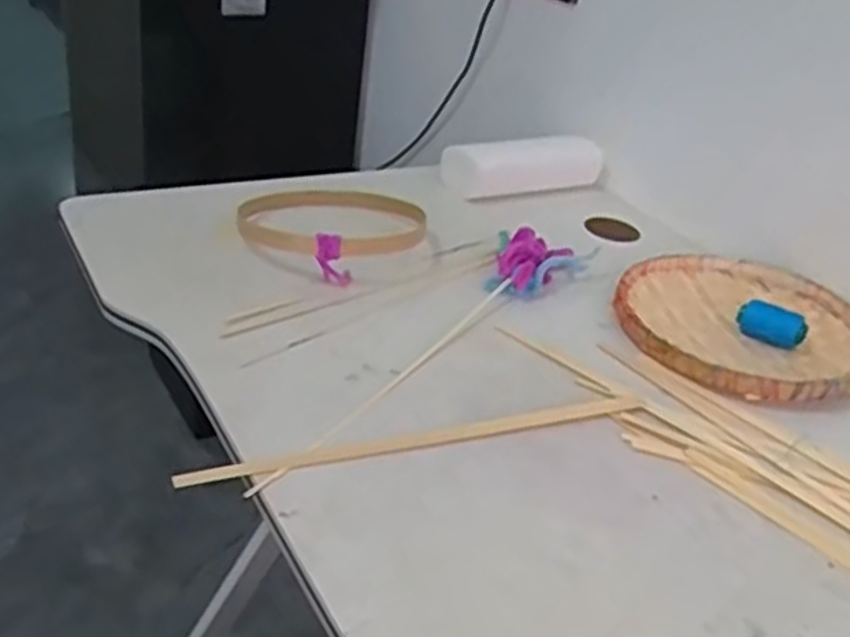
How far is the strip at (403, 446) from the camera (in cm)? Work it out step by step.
Opposite edges: (173, 485), (636, 399)
Real size: about 31.7 cm
Size in pixels = sqrt((636 - 173)^2 + (485 - 399)^2) = 471 px
Focal length: about 860 px
Depth = focal length * real size / size in pixels = 860 * 31.7 / 471 = 57.9 cm
